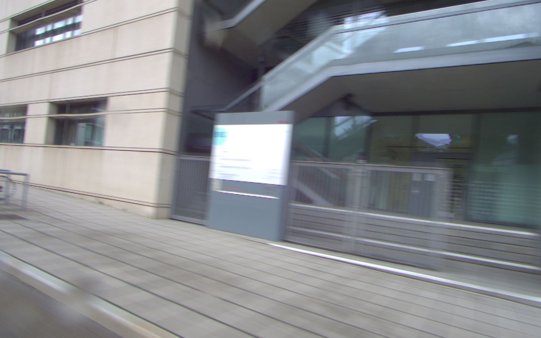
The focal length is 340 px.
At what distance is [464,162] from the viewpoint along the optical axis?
1445 cm

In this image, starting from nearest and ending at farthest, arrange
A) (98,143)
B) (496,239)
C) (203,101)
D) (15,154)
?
(496,239) → (98,143) → (203,101) → (15,154)

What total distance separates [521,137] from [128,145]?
12938 mm

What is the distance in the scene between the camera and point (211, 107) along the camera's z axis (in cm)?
1492

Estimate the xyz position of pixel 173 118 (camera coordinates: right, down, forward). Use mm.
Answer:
(-3029, -1518, 10722)

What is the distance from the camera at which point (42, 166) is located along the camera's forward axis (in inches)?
558

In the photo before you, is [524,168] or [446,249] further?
[524,168]

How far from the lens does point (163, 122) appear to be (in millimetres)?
10444

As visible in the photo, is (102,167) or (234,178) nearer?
(234,178)

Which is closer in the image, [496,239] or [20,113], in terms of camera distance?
[496,239]

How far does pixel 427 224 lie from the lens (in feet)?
31.1

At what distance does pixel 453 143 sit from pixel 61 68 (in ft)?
53.5

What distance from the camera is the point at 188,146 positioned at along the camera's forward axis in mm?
13280

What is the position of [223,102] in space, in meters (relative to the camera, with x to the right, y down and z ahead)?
(-2.14, -2.88, 15.53)

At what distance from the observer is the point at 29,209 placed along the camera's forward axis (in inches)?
354

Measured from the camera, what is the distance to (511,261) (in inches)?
299

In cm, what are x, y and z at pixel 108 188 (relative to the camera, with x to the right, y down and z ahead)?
(-550, 65, 1161)

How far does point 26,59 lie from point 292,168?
14.5 meters

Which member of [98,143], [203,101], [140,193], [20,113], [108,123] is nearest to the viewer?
[140,193]

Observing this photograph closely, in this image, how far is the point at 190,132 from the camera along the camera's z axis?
13.9 m

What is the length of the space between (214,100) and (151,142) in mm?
5097

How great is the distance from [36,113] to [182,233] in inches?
429

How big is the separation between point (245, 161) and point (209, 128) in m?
6.35
